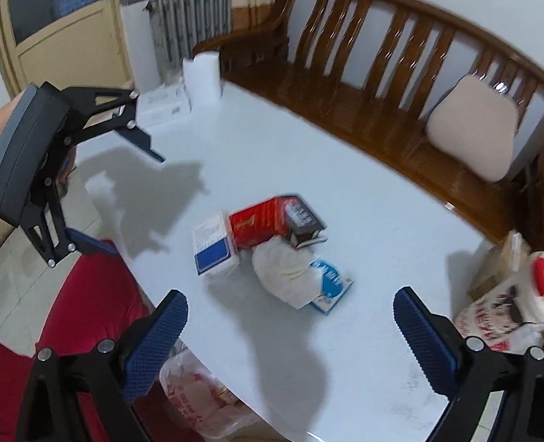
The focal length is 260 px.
<question>Tell me how far into the scene the plastic trash bag at (x=201, y=395) sits, measured from the camera. Measure in inches. Round it.</question>
<answer>~23 in</answer>
<question>If you stretched a string from the beige cushion at (x=475, y=127) straight to the grey opened carton at (x=303, y=219), how long would it be (inches)? Round it.</question>
<answer>~37 in</answer>
<question>Straight-line distance, the blue-printed packet at (x=330, y=284) to the white table at (x=376, y=223) (inches)? Round it.</question>
<answer>~6 in</answer>
<question>how far is it the white box at (x=163, y=106) to the blue-and-white box at (x=213, y=249)
Measure in inches. Round it.</question>
<answer>~16 in</answer>
